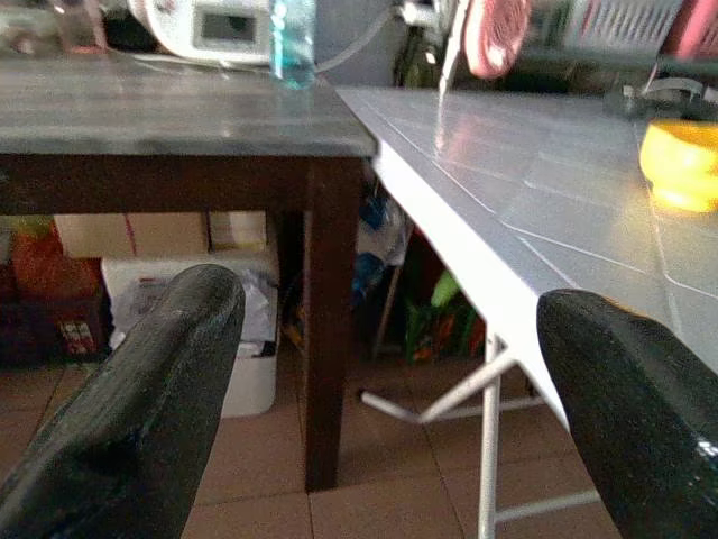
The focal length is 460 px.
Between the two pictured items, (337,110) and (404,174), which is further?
(337,110)

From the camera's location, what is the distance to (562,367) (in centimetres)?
9.3

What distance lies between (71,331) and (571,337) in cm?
126.0

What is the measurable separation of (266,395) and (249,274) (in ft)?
0.908

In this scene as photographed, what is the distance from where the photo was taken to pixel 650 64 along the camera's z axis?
882 millimetres

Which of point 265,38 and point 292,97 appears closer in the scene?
point 292,97

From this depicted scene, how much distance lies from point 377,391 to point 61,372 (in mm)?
773

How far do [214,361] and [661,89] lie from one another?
1028 millimetres

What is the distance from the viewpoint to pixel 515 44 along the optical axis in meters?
0.765

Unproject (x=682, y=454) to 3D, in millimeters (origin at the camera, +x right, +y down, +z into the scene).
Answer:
(43, 25, 61)

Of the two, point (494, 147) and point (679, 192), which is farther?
point (494, 147)

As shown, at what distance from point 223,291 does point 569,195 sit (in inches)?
14.65

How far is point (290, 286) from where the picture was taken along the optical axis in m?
1.174

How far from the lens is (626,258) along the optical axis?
299 mm

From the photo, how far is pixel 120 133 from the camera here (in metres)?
0.461

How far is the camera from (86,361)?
1133 mm

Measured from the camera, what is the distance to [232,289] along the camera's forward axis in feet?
0.307

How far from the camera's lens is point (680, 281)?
27.9cm

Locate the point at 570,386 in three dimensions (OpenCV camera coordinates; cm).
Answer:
(4.1, 2.3, 8.9)

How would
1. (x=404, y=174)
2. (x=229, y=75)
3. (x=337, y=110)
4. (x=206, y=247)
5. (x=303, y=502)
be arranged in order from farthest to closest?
(x=206, y=247) > (x=303, y=502) > (x=229, y=75) > (x=337, y=110) > (x=404, y=174)

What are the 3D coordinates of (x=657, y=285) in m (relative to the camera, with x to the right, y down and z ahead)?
(0.176, 0.011, 0.272)

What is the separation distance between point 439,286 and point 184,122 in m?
0.681

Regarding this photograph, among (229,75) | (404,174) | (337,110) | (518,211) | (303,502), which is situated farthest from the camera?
(303,502)
